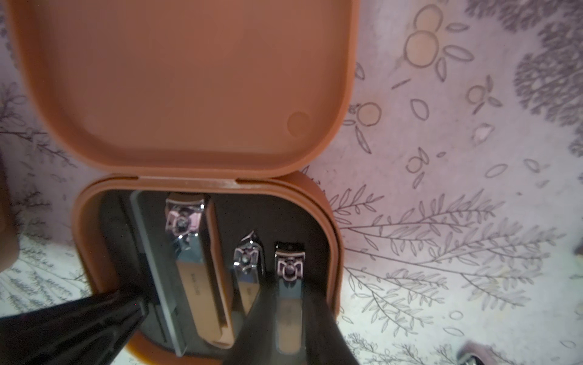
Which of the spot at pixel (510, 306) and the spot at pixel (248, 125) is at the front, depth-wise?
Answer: the spot at pixel (248, 125)
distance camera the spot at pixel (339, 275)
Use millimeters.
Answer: 86mm
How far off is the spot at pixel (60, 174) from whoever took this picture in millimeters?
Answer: 97mm
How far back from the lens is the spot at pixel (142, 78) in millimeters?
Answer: 71mm
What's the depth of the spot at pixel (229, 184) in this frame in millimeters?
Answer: 72mm
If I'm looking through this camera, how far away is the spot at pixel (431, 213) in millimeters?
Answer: 88mm
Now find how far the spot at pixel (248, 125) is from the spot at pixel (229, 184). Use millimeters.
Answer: 21mm
